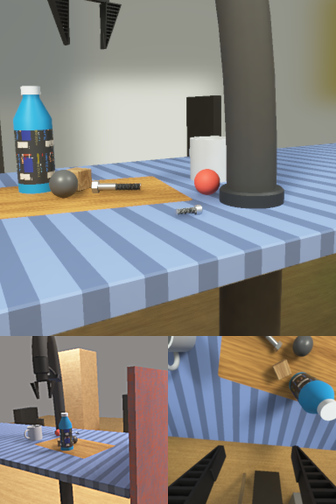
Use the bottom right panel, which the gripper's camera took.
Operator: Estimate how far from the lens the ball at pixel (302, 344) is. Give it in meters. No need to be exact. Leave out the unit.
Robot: 0.23
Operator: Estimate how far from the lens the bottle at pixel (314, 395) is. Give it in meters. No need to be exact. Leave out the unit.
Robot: 0.18
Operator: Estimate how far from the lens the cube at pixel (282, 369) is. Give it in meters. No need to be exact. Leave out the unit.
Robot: 0.26
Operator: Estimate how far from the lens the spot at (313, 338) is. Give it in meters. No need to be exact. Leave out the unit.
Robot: 0.25
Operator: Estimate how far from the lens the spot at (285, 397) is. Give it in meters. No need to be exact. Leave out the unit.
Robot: 0.33
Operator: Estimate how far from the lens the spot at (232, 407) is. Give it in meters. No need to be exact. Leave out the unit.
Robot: 0.36
